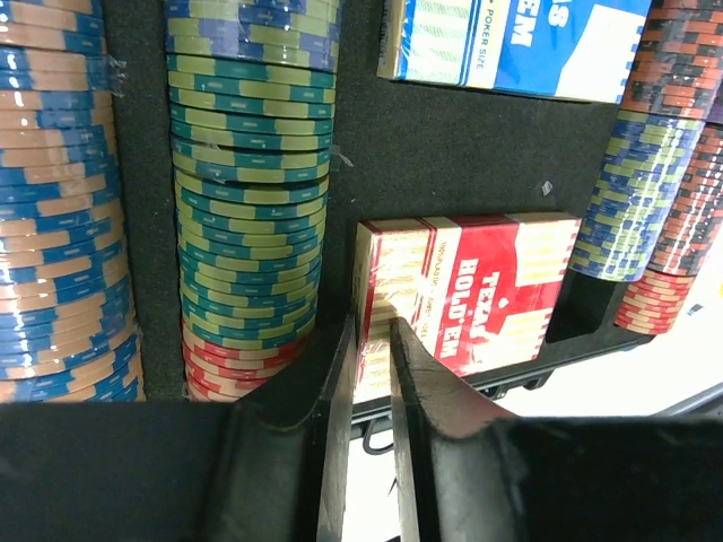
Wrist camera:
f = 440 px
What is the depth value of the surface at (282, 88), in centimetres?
Around 9.3 centimetres
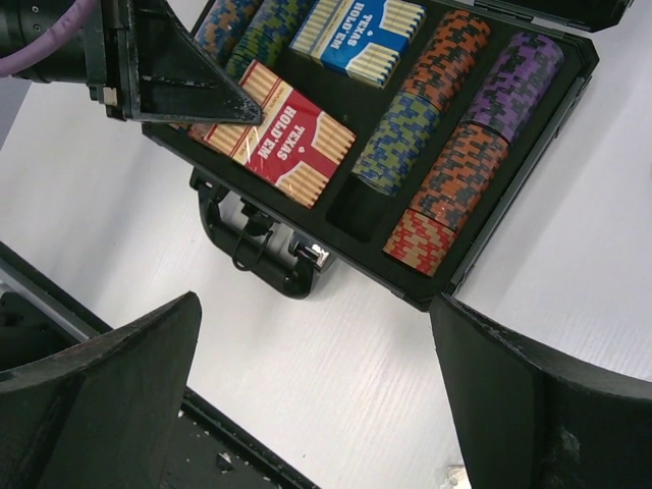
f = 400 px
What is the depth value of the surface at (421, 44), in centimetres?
Around 29.4 centimetres
